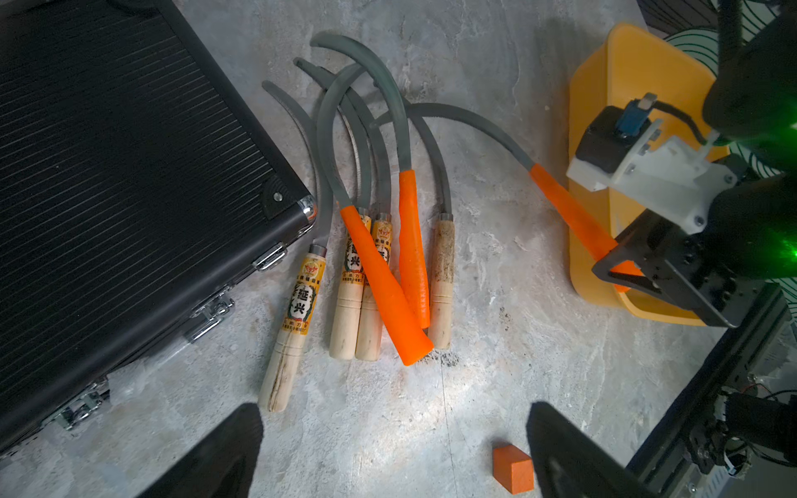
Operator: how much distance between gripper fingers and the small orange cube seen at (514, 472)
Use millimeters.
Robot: roughly 279 millimeters
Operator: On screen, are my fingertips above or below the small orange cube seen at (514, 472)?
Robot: above
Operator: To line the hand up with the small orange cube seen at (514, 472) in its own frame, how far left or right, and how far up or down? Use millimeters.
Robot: 124 millimeters right, 230 millimeters down
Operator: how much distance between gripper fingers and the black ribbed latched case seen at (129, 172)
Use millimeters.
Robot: roughly 217 millimeters
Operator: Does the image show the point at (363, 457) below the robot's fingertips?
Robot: yes
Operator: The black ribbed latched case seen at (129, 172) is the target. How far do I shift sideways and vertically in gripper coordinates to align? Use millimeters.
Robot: 172 millimeters left, 51 millimeters up
